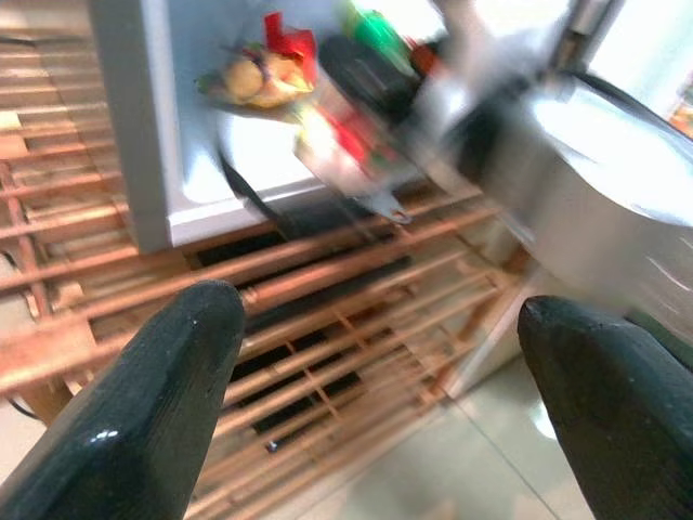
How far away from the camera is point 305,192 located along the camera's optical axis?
0.348m

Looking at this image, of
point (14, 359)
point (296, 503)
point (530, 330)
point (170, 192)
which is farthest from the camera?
point (296, 503)

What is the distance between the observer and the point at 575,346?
7.8cm

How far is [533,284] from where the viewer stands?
0.717m

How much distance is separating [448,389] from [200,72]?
2.560 ft

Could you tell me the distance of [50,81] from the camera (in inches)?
17.15

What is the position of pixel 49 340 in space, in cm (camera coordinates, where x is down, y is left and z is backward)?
(4.3, 16.4, -23.5)

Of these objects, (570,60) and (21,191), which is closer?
(21,191)

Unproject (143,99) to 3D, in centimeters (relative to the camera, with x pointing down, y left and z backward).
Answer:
(-8.6, 11.1, -23.1)

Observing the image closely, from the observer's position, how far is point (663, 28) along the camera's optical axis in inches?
13.66

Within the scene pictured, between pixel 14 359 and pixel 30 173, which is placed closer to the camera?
pixel 14 359

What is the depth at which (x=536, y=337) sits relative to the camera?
92 mm

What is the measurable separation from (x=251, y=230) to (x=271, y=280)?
4.5cm

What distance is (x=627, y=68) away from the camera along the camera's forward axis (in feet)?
1.221

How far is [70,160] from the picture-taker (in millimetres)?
365

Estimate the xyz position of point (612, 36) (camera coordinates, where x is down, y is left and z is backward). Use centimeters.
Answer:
(-19.3, -22.4, -37.2)

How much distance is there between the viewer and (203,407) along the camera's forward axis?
0.078 m

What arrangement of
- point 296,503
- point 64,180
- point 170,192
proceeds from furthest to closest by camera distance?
point 296,503 > point 64,180 > point 170,192

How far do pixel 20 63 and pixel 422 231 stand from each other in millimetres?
451

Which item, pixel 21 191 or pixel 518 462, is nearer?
pixel 21 191

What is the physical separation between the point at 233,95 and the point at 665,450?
0.382 m

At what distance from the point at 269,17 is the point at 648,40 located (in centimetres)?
31.3

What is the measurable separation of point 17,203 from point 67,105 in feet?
0.381
